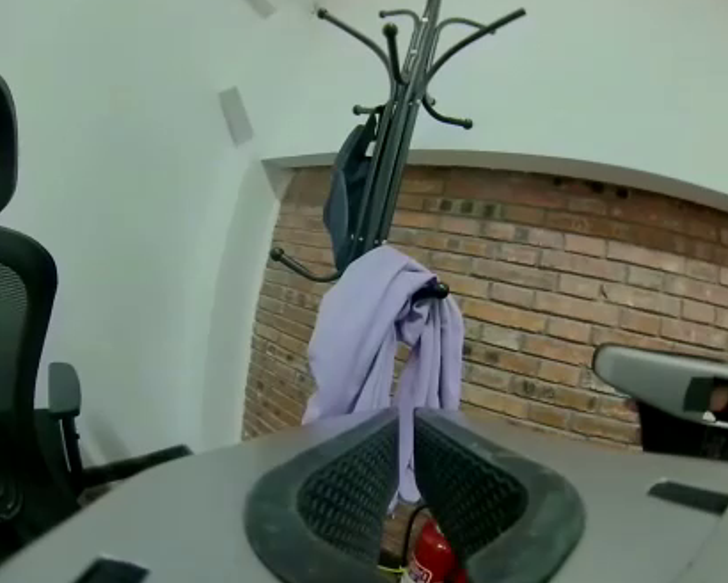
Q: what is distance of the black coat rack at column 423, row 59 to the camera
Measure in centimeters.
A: 35.5 cm
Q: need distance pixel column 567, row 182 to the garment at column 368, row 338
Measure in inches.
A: 28.1 in
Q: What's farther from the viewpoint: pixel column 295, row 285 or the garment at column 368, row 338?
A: pixel column 295, row 285
